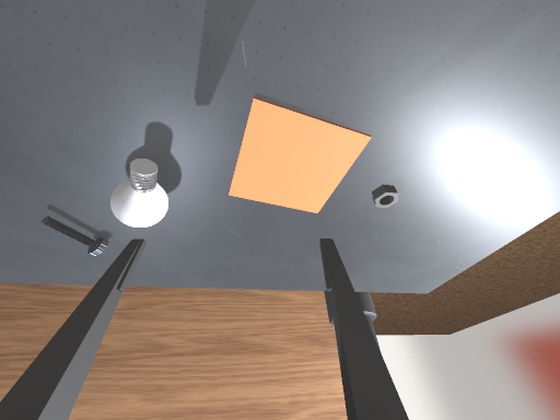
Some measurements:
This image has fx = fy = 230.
Which is at less depth: the nut @ 383,191 or the bolt @ 94,245?
nut
Quick one: how much further out is the spot at 166,325 than the tile @ 292,156? (in m) A rough figure will do.
0.39
How far away does the bulb @ 140,196 sit from the point where this was shot? (in m) A rough figure will do.
0.16
From where the camera stands, is the spot at 36,176 or the spot at 282,68 closer?
spot at 282,68
closest to cam between the spot at 360,198 and the spot at 219,100?
spot at 219,100
